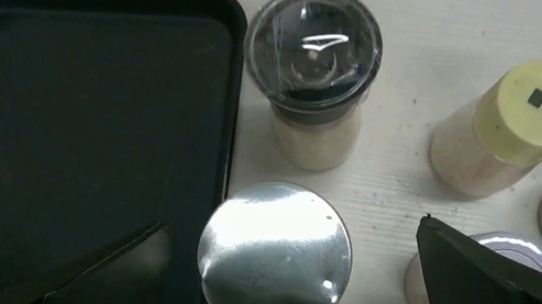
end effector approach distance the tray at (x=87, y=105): 17.5 centimetres.
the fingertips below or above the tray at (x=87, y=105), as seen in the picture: Below.
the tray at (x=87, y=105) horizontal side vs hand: Left.
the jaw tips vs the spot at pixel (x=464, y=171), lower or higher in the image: Lower.
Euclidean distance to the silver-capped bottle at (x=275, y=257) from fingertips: 1.5 centimetres.
